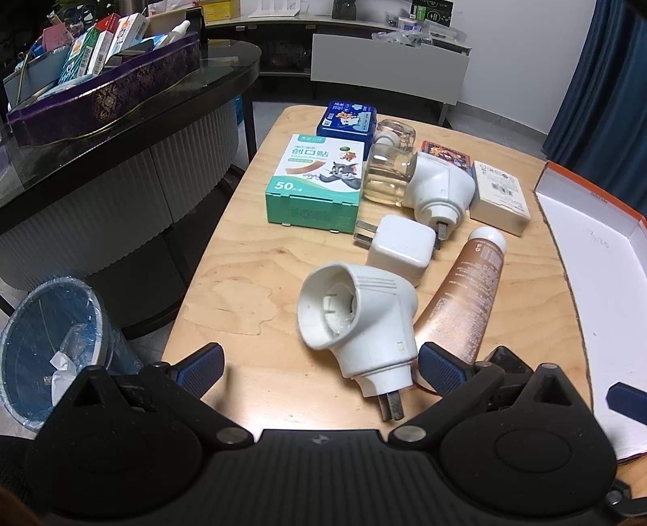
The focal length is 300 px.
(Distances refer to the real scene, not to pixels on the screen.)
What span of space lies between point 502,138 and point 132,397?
180.8 centimetres

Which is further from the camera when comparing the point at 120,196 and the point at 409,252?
the point at 120,196

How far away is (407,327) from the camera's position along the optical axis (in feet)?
0.481

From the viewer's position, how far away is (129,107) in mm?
257

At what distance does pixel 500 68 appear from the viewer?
1.148 m

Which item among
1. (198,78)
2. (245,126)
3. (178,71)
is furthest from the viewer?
(245,126)

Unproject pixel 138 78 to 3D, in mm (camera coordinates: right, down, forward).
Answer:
(-215, -231, 244)

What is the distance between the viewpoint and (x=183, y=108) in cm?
29.6

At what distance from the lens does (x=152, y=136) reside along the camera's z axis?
0.279 m

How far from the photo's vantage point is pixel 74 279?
1.112 ft

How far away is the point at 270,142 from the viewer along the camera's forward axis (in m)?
0.332

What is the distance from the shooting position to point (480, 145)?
0.385 m

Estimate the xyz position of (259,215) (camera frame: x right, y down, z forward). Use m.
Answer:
(-0.054, -0.054, 0.253)

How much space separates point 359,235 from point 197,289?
0.129 metres

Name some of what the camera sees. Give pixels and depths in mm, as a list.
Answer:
- wooden counter (251, 259): 224 mm
- copper tube (465, 300): 181 mm

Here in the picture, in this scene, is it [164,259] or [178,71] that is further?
[164,259]

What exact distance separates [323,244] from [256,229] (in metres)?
0.057

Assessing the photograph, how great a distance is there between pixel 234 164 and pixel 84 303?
27.69 inches
